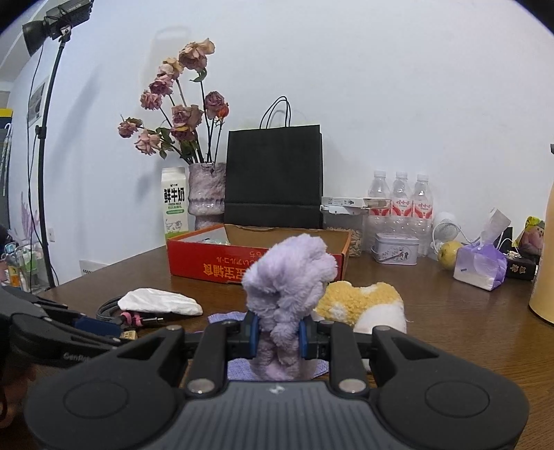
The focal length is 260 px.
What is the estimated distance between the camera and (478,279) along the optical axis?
0.401 meters

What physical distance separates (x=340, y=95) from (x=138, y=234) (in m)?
0.900

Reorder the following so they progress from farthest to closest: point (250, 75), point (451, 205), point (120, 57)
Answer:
point (120, 57) > point (250, 75) > point (451, 205)

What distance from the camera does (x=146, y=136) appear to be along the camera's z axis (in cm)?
57.8

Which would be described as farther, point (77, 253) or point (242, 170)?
point (77, 253)

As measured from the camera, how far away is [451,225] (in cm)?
57.1

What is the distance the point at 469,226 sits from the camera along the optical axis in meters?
0.618

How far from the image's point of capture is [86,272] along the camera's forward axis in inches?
43.24

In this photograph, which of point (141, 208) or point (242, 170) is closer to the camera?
point (242, 170)

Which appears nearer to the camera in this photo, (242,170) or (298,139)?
(298,139)

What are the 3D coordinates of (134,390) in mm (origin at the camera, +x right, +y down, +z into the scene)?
(-35, 34, 48)

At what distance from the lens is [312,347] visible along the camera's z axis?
95mm

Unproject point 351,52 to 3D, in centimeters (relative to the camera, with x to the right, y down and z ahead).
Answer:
(22.4, -60.4, 59.2)

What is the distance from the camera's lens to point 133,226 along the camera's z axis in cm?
94.0

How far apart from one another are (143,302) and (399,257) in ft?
1.771

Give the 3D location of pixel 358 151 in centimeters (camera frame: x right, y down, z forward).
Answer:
(22.7, -27.7, 66.9)

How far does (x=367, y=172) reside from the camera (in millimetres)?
676

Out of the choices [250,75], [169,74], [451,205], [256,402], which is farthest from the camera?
[250,75]

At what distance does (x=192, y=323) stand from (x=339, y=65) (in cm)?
77.6

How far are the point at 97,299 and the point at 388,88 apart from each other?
0.874m

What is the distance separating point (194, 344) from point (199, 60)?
0.594 meters

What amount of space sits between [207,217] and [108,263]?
70.7 cm

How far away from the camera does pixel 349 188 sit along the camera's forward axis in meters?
0.700
